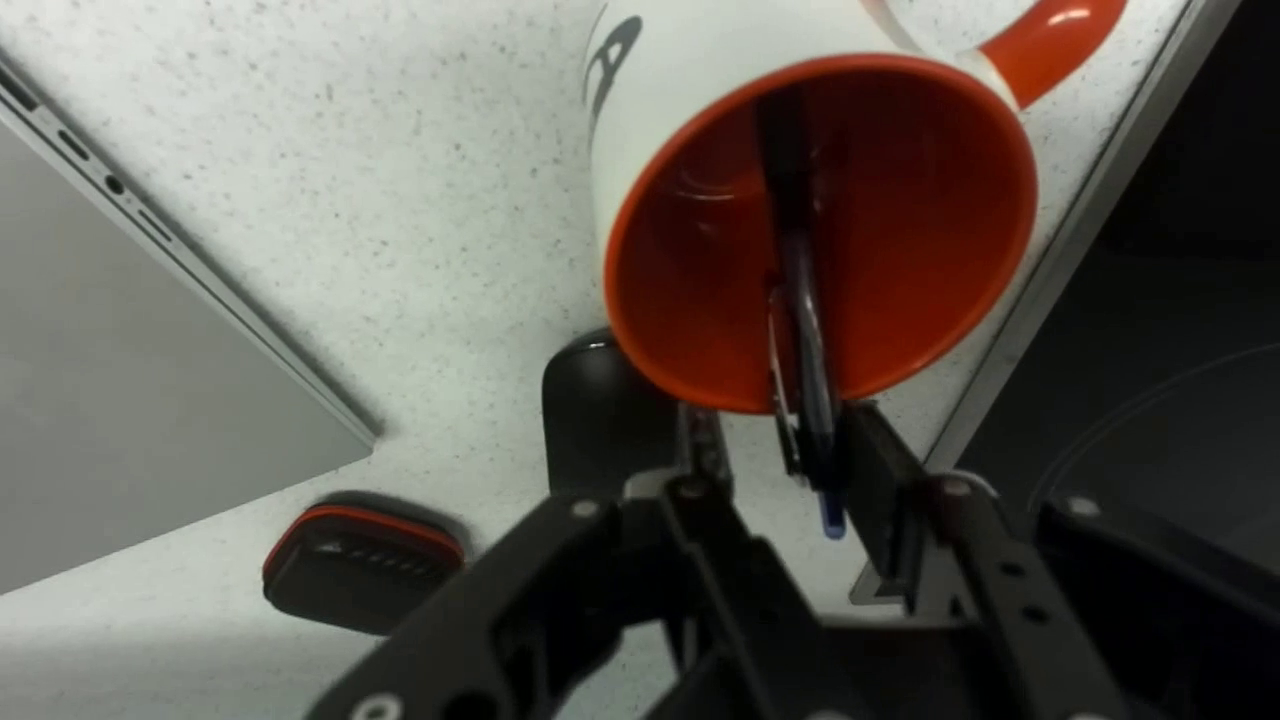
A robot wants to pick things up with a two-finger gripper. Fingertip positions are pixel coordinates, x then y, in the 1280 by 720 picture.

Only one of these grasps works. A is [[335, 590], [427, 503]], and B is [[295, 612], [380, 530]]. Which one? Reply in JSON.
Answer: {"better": "A", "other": "finger_hits_object"}

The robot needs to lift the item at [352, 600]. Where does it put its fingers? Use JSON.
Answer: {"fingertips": [[262, 535], [467, 556]]}

